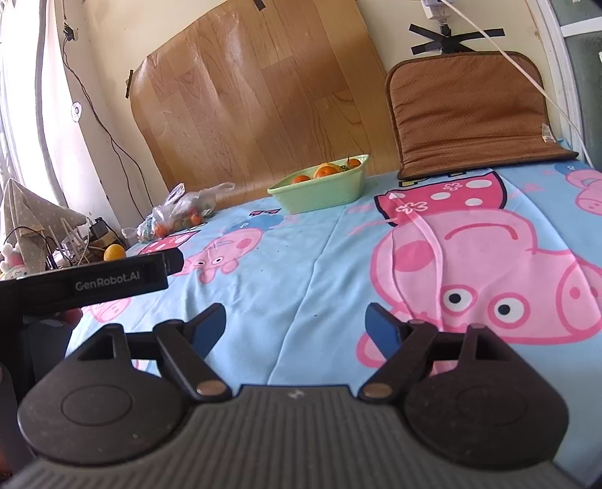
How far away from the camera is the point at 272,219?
0.507m

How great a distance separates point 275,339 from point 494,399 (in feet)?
0.635

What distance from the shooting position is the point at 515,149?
399mm

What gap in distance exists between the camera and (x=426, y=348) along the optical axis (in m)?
0.073

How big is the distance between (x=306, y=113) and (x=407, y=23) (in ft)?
1.057

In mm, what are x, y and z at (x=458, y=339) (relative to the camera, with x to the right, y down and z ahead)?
(56, 33, 79)

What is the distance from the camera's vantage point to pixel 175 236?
66.1 cm

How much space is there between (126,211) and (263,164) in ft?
1.860

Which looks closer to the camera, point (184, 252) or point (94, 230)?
point (184, 252)

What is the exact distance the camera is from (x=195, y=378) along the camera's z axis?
0.059m

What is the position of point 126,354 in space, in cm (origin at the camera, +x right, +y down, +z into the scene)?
(-4.7, 3.2, 6.5)

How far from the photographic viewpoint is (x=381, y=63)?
19.15 inches

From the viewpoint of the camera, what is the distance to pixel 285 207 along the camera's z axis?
1.606 feet

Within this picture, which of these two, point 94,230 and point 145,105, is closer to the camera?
point 145,105

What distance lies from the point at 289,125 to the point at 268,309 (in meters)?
0.509

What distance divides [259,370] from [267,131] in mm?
598

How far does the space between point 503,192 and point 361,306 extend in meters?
0.248

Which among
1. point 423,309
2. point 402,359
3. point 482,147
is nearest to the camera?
point 402,359

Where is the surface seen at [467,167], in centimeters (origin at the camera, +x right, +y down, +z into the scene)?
(28.5, -12.1, 38.7)

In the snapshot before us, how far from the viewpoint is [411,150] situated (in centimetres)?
54.9

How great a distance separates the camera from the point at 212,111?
686 mm

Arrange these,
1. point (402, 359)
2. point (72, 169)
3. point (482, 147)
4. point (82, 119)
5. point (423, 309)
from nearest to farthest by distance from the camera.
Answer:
point (402, 359)
point (423, 309)
point (482, 147)
point (82, 119)
point (72, 169)

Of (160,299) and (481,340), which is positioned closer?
(481,340)
